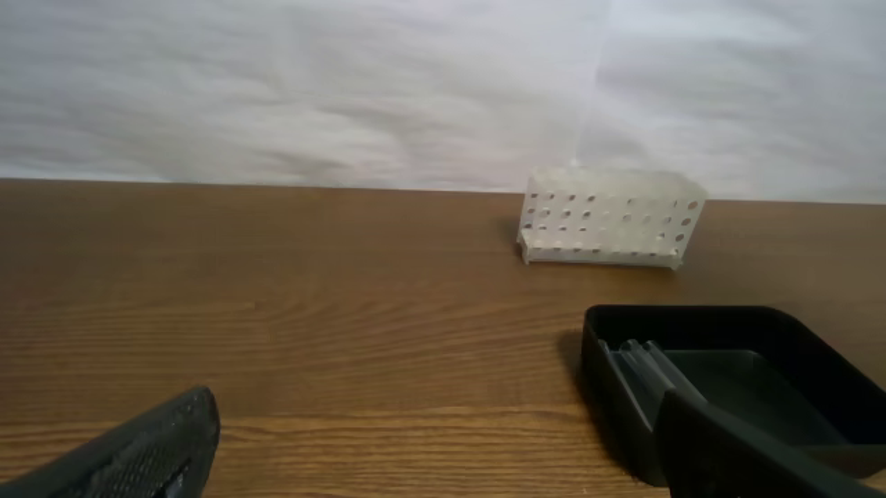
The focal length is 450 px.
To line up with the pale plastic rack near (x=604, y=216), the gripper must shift right.
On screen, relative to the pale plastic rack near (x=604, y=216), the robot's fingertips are lower.
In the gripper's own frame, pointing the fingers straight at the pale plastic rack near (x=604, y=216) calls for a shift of 0.170 m right and 0.104 m down.
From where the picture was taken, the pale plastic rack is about 0.475 m away.
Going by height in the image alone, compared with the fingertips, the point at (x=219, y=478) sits lower.
